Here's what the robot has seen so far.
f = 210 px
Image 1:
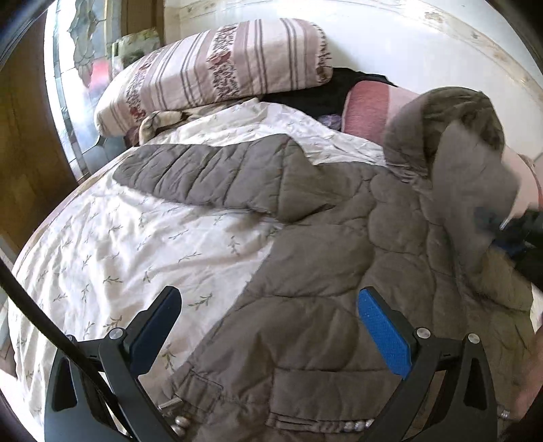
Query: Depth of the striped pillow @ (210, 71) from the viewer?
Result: 40.8 centimeters
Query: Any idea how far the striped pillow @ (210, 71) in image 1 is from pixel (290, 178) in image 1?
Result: 40.3 centimeters
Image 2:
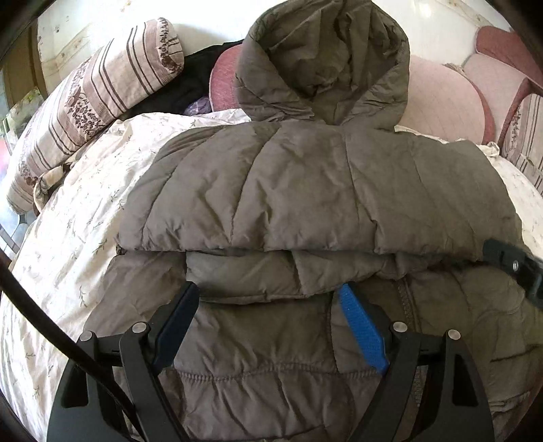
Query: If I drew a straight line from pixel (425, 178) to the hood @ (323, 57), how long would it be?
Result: 22.7 centimeters
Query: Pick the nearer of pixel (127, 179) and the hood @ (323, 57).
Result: the hood @ (323, 57)
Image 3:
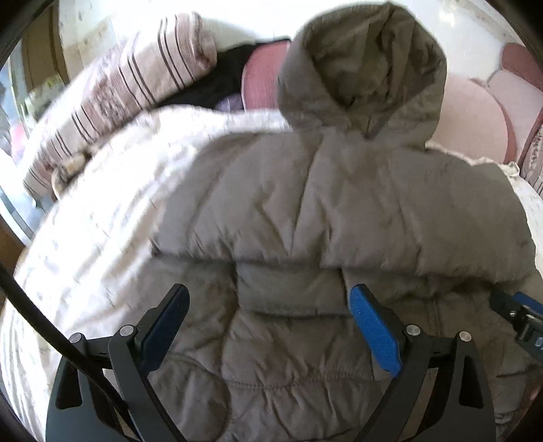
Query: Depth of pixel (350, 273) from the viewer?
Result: 12.6 centimeters
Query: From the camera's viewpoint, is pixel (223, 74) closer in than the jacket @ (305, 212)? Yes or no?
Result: no
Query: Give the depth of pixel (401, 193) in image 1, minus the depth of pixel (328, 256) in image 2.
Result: 18.2 centimeters
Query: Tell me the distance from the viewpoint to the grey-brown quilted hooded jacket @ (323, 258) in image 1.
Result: 20.2 centimeters
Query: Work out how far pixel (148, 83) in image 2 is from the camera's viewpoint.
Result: 33.6 centimeters
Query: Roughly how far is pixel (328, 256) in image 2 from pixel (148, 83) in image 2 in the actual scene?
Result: 52.0 centimeters
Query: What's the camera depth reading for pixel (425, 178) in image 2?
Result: 14.6 centimeters
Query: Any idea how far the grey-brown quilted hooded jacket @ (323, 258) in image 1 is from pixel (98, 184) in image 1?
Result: 46.9 centimeters
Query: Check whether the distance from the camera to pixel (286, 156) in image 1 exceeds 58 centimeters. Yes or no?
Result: no
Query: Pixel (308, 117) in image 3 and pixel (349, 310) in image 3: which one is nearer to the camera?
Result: pixel (349, 310) in image 3
